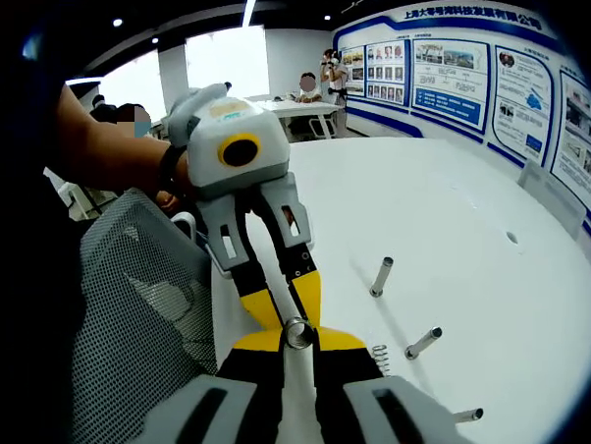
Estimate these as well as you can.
<question>Is it the case that the spring near [296, 332] lies farther from the camera than the spot at [186, 82]? (yes/no)</question>
<answer>No</answer>
<question>Estimate depth: the spot at [363, 140]. [m] Reply in plain English.</question>
<answer>The spot at [363, 140] appears at a camera distance of 0.744 m.</answer>
<question>Range to the spot at [212, 109] (m)? Reply in plain English.</question>
<answer>By my estimate, the spot at [212, 109] is 0.115 m from the camera.</answer>
<question>Can you tell how much farther the camera is from the spot at [372, 92] than from the spot at [217, 129] (m)? Reply in plain English.</question>
<answer>The depth gap between the spot at [217, 129] and the farther spot at [372, 92] is 2.717 m.</answer>
<question>Say whether the spot at [131, 278] sits closer to the lens than the spot at [170, 366] does. (yes/no)</question>
<answer>No</answer>
